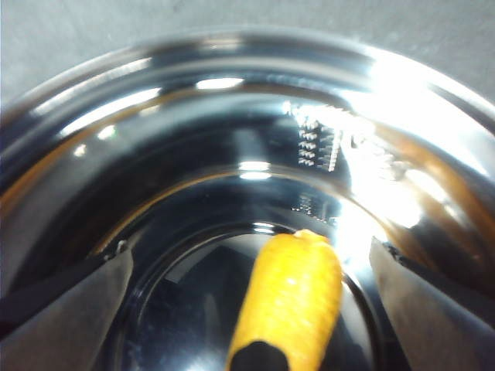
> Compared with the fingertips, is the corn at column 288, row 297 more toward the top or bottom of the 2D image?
Bottom
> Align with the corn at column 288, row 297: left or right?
Right
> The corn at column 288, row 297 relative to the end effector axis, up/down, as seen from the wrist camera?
Down by 0.7 in
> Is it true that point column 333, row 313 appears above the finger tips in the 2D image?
No
